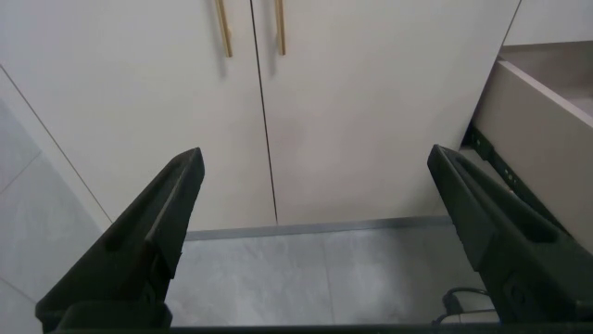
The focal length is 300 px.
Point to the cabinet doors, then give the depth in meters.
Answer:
(372, 110), 0.573 meters

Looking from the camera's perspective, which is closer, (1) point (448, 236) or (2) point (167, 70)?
(2) point (167, 70)

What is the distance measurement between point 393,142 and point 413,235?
401mm

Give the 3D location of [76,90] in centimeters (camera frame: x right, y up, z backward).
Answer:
(-37.0, 13.6, -49.4)

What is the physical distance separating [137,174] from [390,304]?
67.5cm

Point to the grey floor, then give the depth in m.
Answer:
(306, 269), 0.834 m

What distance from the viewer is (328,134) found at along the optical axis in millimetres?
603

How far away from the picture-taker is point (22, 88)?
1.583ft

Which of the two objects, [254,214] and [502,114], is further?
[254,214]

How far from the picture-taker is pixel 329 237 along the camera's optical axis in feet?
2.998

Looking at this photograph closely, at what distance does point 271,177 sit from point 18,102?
47.2 centimetres

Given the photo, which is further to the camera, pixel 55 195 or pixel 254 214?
pixel 254 214

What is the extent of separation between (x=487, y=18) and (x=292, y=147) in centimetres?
39.9

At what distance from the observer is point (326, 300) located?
0.766 metres

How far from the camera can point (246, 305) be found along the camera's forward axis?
76.0cm

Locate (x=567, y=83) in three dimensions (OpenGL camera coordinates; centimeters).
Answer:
(65.3, 21.3, -70.8)

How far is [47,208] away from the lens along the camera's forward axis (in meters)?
0.574

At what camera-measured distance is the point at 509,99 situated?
523 mm

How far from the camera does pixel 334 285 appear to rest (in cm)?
79.6
